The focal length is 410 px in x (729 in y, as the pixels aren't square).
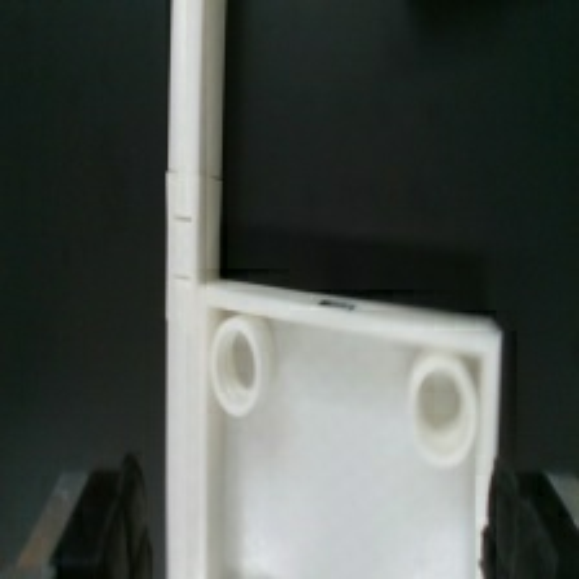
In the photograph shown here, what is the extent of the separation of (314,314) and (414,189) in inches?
2.82

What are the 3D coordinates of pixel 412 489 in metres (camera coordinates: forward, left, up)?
(0.240, -0.070, -0.068)

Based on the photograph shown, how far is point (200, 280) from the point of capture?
24.7 centimetres

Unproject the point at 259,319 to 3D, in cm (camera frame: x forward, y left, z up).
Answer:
(24.7, 2.0, -1.2)

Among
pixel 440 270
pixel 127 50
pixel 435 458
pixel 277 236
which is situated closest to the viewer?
pixel 435 458

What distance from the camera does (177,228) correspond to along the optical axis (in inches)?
9.78

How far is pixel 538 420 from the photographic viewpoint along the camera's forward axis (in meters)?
0.221

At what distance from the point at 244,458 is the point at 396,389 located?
0.337 feet

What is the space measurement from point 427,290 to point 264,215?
4.07 inches

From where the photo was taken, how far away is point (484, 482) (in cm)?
20.3

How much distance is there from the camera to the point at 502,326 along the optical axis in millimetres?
225

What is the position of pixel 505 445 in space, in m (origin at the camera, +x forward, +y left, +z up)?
(0.227, -0.117, -0.050)

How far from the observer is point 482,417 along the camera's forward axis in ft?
0.662

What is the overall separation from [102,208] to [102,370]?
0.222 feet

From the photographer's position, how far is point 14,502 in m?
0.336

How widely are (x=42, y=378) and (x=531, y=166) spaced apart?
347 mm

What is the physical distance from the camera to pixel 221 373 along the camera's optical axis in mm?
247

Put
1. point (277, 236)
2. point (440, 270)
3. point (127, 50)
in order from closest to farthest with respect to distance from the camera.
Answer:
point (440, 270), point (277, 236), point (127, 50)

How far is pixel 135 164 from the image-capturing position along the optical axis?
28.8 cm

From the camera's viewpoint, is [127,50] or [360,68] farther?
[127,50]

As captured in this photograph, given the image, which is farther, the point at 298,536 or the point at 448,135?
the point at 298,536

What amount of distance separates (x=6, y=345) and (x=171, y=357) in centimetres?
17.5

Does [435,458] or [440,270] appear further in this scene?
[440,270]
